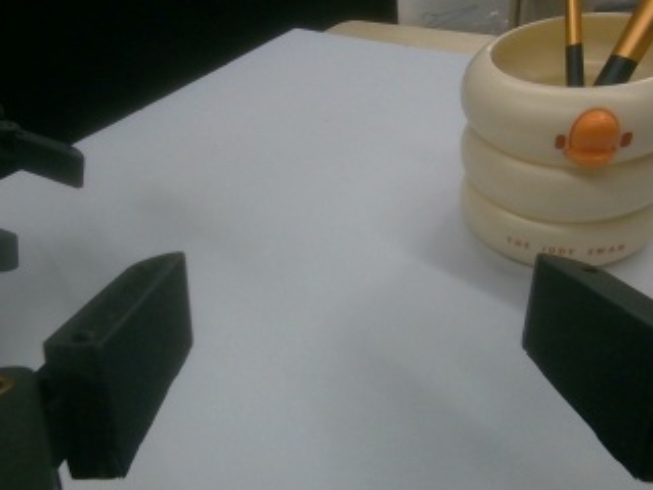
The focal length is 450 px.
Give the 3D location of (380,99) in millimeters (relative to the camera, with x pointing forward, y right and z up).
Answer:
(416, 50, 136)

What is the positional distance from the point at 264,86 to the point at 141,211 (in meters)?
0.212

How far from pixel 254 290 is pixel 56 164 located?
5.56 inches

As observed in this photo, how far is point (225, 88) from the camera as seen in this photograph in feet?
1.653

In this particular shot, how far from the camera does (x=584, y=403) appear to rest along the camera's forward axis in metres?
0.082

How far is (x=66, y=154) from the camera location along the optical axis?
0.853ft

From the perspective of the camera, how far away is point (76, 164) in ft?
0.868

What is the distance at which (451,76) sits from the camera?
16.53 inches

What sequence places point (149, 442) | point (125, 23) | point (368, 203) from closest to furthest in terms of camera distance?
point (149, 442), point (368, 203), point (125, 23)

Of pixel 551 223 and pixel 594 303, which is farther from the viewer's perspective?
pixel 551 223

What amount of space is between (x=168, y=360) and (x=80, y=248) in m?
0.300

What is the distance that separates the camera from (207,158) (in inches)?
15.71

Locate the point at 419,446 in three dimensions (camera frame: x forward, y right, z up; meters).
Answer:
(0.188, 0.039, -0.085)

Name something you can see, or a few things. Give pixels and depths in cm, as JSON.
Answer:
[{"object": "brush handles", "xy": [627, 50], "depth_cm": 20.2}, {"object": "holder", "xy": [576, 154], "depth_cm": 17.9}, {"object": "small orange duck bill", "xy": [592, 133], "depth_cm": 17.3}]

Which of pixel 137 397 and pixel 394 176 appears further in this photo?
pixel 394 176

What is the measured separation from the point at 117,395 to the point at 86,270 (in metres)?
0.288

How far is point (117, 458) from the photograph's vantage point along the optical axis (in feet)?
0.221

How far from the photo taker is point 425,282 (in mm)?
250
